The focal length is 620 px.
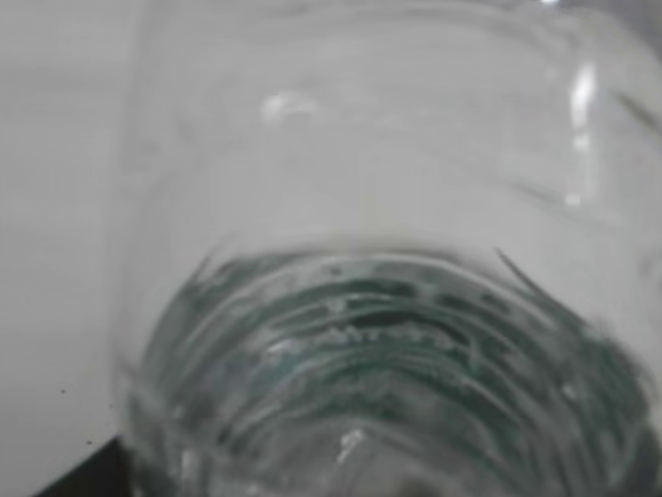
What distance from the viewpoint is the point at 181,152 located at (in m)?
0.321

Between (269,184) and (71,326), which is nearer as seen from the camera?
(71,326)

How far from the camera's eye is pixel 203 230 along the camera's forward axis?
265mm

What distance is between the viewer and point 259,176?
306mm

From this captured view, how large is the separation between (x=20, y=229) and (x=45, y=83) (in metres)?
0.163

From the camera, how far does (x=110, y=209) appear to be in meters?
0.269

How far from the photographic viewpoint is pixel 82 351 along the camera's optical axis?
200 mm

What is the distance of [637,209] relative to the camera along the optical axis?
0.961 ft

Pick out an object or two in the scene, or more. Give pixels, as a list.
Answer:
- bottle (422, 313)

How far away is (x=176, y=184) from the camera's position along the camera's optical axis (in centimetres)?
29.6

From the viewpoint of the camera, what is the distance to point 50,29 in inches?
18.17

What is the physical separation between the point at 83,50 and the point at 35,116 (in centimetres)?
11.2

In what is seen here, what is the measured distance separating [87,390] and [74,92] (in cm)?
23.9

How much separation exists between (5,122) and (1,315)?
0.160 meters

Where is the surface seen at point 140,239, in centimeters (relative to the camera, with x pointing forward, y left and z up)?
(25.6, 7.7, 0.4)

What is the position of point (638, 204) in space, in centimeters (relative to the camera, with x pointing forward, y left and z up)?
(29.6, -15.0, 2.1)

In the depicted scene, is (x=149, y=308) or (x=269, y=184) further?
(x=269, y=184)

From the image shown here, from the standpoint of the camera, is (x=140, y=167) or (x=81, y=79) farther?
(x=81, y=79)
